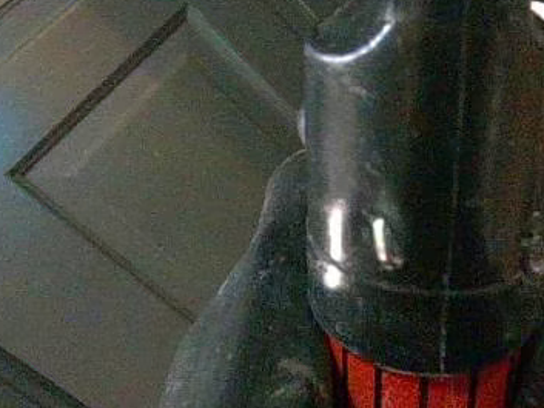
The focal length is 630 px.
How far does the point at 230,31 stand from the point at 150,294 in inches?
12.07

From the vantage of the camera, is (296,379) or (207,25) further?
(207,25)

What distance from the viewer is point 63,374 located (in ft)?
2.170

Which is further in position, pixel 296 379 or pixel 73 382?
pixel 73 382

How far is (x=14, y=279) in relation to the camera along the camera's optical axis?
0.647 meters

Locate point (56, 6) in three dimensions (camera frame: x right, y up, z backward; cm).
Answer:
(-22.1, 20.5, -67.4)

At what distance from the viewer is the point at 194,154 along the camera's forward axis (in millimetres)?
714

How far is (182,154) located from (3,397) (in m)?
0.288

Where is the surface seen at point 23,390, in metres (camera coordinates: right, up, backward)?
(-0.231, -0.175, -0.638)

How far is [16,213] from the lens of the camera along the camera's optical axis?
653 mm

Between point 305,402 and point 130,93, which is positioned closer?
point 305,402

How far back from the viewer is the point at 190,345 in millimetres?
65

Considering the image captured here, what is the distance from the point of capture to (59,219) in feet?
2.186

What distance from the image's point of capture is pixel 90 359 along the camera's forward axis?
26.30 inches

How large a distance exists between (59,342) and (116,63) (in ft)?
0.954

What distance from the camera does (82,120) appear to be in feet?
2.223

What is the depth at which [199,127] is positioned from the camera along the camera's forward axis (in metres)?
0.716

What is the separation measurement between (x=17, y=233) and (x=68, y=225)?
1.82 inches

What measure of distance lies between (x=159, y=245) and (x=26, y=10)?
276 millimetres

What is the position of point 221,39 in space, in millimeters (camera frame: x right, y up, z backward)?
(-57, 190, -725)

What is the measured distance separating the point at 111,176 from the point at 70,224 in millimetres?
63
